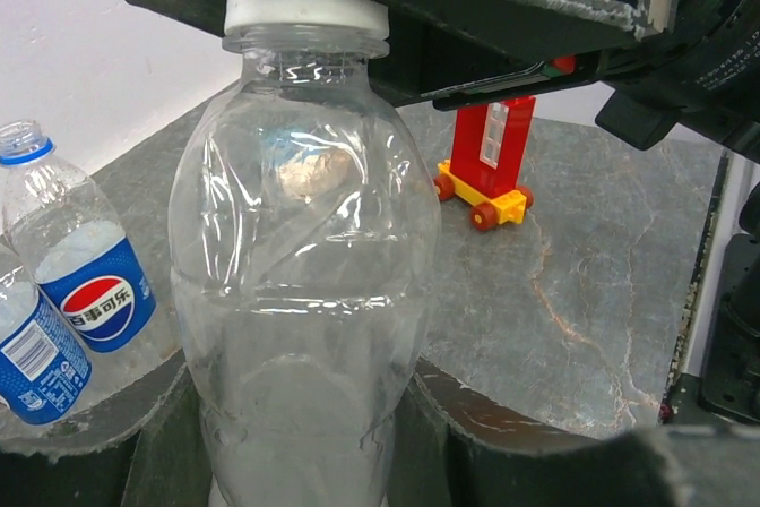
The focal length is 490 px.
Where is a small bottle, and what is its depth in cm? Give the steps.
Location: (65, 232)
Endpoints: (33, 272), (122, 228)
Size in pixels = √((122 − 33)² + (272 − 228)²) = 99 px
Physical size ≈ 6.2 cm
Depth = focal length × physical size / size in pixels = 490 × 6.2 / 99 = 30.7 cm
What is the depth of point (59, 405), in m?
0.325
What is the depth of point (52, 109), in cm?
64.8
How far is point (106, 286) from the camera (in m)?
0.339
